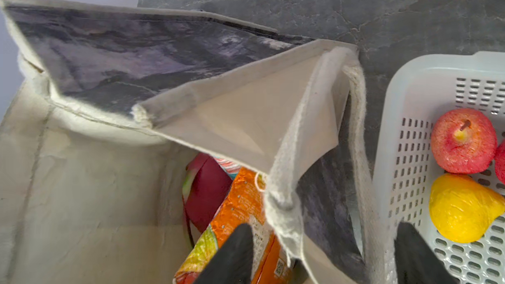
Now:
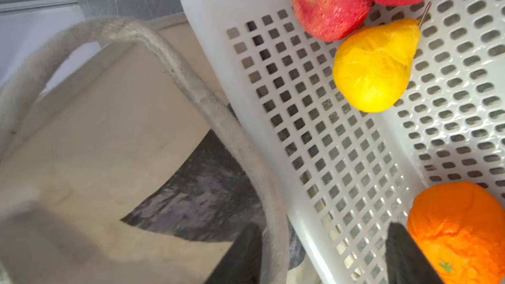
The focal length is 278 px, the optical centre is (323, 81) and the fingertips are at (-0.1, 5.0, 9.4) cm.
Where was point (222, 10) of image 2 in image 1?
[408, 104]
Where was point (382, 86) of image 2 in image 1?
[473, 230]
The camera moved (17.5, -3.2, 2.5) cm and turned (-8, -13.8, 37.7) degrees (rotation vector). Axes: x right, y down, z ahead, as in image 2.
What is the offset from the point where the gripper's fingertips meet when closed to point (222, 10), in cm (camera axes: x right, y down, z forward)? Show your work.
Match in image 1: (408, 104)
Lens distortion: small
Corrected for the turn = (408, 104) rotated by (8, 13.8, -37.7) degrees = (468, -19)
Shift in x = 468 - 222 = 246 px
Pixels from centre = 468 - 323 = 145 px
Depth = (focal length · move right - pixels from centre · move ahead) / shift = (278 · 17.5 - 145 · 2.5) / 246 = (4865 - 362.5) / 246 = 4502.5 / 246 = 18.3 cm
Right of the camera ≈ -6.7 cm
Down from the camera ≈ -4.4 cm
Offset = (right, down, depth) - fingertips = (-6.7, -4.4, 18.3) - (-0.1, 5.0, 9.4) = (-6.6, -9.4, 8.9) cm
If I closed now, would that point be between the fingertips? no
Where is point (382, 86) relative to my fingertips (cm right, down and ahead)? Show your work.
Match in image 1: (473, 230)
Lens distortion: small
Corrected for the turn = (473, 230) rotated by (8, 13.8, -37.7) degrees = (625, 48)
Shift in x = 625 - 382 = 243 px
Pixels from centre = 625 - 323 = 302 px
Depth = (focal length · move right - pixels from centre · move ahead) / shift = (278 · 17.5 - 302 · 2.5) / 243 = (4865 - 755) / 243 = 4110 / 243 = 16.9 cm
Right of the camera = (x - centre x) · depth / focal length = (382 - 323) · 16.9 / 278 = 3.6 cm
Down from the camera = (y - centre y) · depth / focal length = (86 - 81) · 16.9 / 278 = 0.3 cm
Offset = (right, down, depth) - fingertips = (3.6, 0.3, 16.9) - (-0.1, 5.0, 9.4) = (3.7, -4.7, 7.5) cm
If I closed now, would that point be between the fingertips? no
